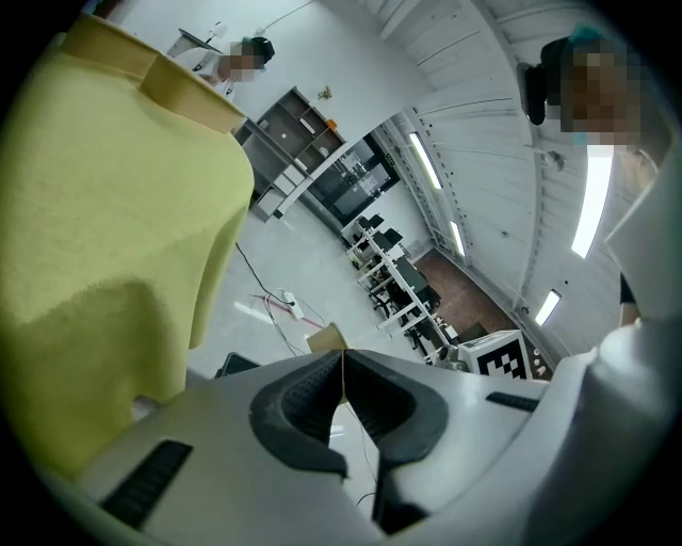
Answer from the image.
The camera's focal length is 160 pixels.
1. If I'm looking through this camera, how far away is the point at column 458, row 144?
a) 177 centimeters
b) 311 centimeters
a)
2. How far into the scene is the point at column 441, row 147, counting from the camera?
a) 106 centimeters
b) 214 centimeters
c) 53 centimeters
b)
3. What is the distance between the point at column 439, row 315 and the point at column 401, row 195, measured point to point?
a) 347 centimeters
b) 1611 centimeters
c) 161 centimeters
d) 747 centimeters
a)
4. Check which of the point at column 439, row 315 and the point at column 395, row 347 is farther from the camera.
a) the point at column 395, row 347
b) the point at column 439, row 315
b)
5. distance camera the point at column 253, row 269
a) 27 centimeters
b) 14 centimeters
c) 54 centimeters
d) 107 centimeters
d)
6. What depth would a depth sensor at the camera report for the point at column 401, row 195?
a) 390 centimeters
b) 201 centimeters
a)
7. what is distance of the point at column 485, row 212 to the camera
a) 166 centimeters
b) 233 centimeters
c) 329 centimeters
b)
